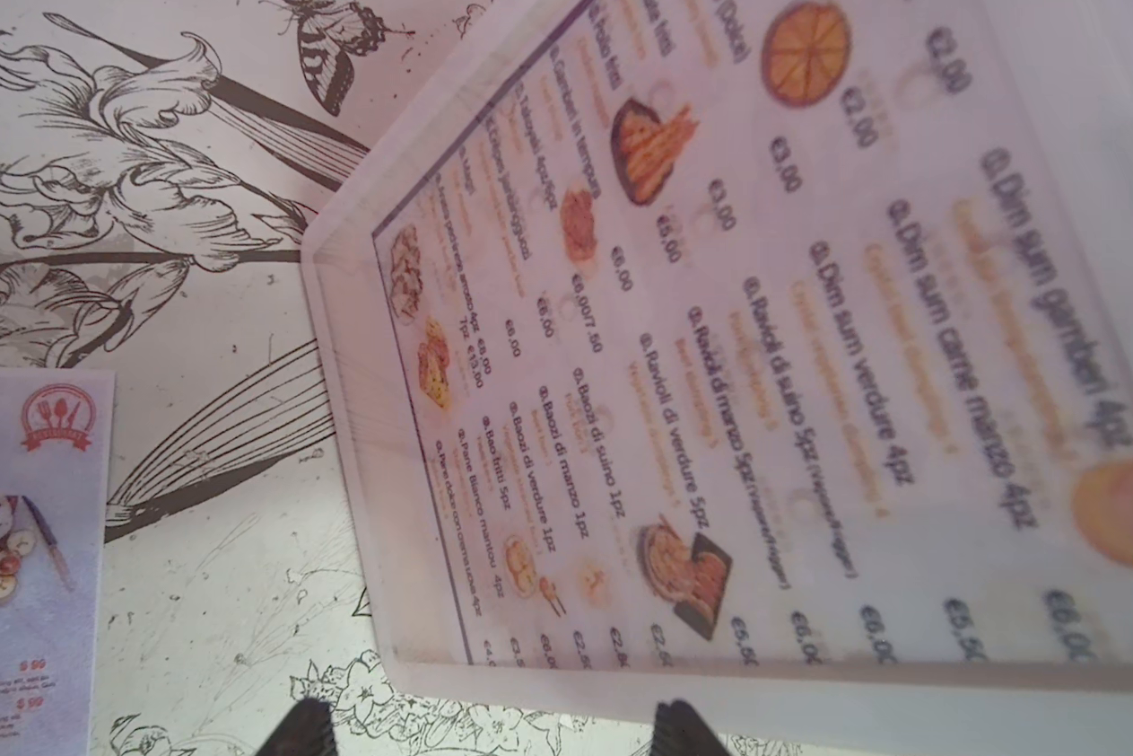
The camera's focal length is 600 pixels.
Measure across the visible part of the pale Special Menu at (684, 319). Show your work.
True size: about 15.8 cm
Edge pixels: (405, 375), (1077, 242)
Apparent size = sqrt((1077 - 405)^2 + (375 - 242)^2) = 685 px
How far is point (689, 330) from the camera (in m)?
0.12
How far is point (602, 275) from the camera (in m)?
0.14
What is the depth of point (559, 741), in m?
0.24
